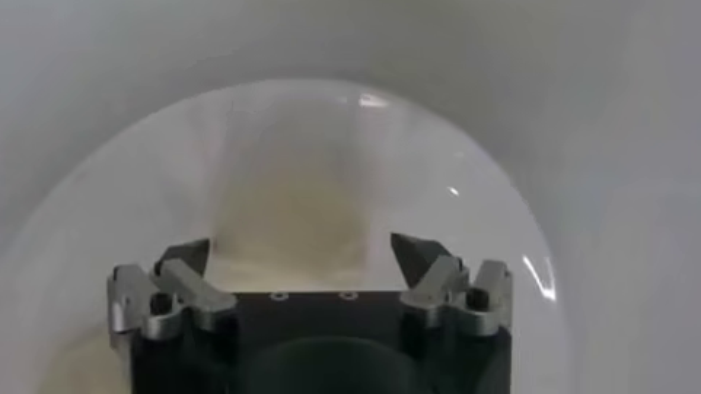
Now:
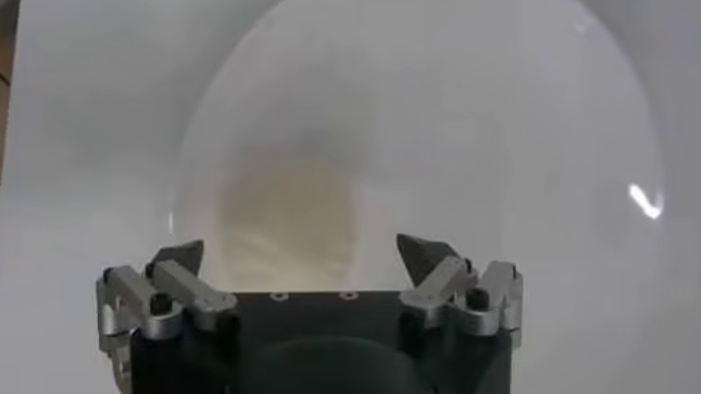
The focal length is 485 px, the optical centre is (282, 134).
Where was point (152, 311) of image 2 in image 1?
on the gripper
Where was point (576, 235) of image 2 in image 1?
hidden
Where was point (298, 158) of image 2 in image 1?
hidden
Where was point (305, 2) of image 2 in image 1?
[141, 132]
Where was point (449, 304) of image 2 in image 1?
on the gripper
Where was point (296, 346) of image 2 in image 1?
on the gripper
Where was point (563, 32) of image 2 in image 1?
[455, 152]
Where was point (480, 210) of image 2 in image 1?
hidden
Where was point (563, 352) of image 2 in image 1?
out of view
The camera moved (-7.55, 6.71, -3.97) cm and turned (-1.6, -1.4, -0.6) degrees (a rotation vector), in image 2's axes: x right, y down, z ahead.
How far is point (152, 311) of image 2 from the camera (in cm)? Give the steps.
Match in image 1: it moves with the camera, so can't triangulate
Depth by eye ≈ 14.5 cm
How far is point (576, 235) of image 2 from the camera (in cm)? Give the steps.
Match in image 1: hidden, so can't triangulate
Depth by eye ≈ 32.8 cm
